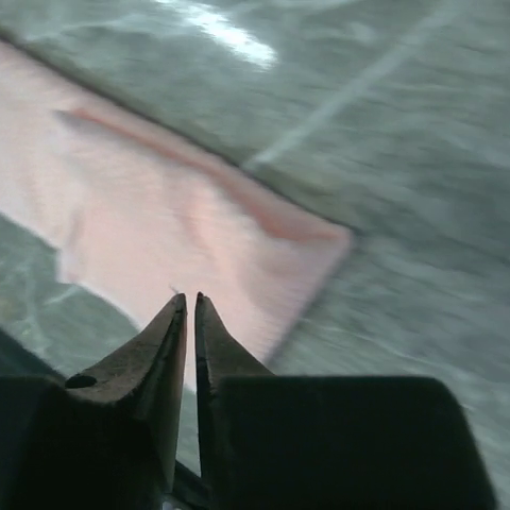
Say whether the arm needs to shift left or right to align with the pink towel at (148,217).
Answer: It's left for the pink towel at (148,217).
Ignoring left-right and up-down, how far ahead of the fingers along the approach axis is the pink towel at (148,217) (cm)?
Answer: Roughly 7.7 cm ahead of the tips.
